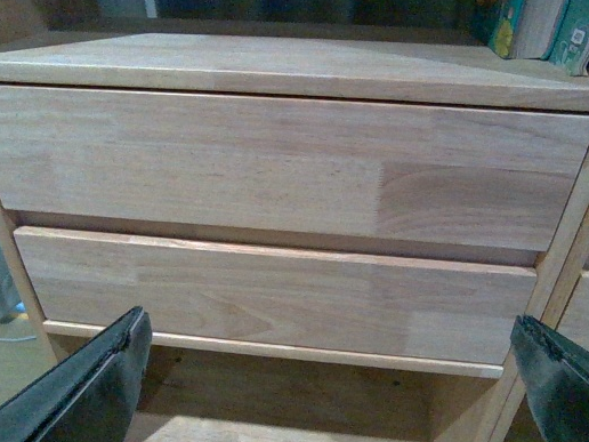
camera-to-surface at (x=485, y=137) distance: 37.3 cm
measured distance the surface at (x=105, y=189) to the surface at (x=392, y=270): 29.2 cm
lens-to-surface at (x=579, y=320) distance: 46.0 cm
